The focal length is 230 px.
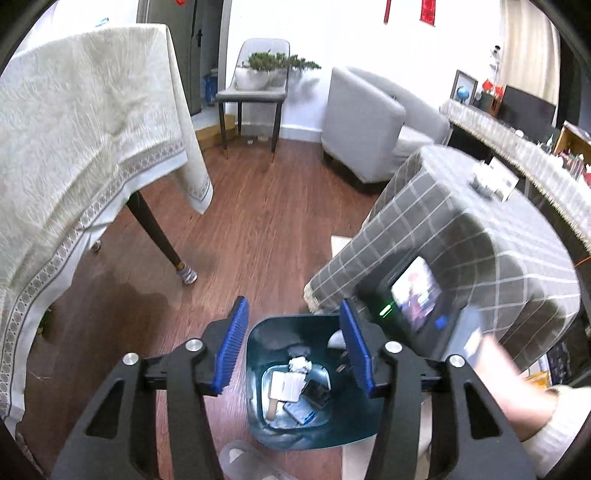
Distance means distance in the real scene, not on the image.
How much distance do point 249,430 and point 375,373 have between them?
0.56 metres

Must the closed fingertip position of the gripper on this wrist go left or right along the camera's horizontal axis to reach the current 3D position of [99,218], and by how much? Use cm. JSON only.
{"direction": "left", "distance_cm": 26.1}

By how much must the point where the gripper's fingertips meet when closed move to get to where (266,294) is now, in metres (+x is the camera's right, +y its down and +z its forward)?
(-0.085, 0.124, 0.579)

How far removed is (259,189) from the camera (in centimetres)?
111.4

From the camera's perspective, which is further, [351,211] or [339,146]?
[339,146]

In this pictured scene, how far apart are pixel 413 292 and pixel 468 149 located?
1.89m

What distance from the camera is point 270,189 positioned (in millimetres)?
1125

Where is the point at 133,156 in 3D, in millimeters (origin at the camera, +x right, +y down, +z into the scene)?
(-250, -138, 268)

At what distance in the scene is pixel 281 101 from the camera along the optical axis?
3.582ft

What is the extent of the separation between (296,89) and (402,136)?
34.74 inches

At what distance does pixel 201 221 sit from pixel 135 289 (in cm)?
40.5

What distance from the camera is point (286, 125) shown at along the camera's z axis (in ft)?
5.26

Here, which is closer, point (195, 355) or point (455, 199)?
point (195, 355)

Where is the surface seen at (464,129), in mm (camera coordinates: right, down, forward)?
(1216, -825, 1115)

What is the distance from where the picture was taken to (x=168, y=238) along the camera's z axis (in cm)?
82.3

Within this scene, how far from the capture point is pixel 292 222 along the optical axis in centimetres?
96.7

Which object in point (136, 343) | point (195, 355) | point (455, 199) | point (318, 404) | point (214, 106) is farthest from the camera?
point (214, 106)

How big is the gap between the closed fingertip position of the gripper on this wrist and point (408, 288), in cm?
9.2

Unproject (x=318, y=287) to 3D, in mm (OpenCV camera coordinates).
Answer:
(58, 97, 509)

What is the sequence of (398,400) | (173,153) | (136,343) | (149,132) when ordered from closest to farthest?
(398,400) < (149,132) < (173,153) < (136,343)

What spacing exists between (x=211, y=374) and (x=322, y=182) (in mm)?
1242

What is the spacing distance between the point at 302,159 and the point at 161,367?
1.48 meters

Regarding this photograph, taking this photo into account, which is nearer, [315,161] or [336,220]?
[336,220]

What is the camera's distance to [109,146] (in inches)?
8.39

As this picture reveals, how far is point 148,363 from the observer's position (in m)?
0.07

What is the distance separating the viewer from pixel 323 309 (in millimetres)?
513

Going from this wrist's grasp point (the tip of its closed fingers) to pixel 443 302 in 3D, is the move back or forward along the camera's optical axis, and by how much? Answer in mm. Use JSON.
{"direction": "forward", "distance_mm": 27}
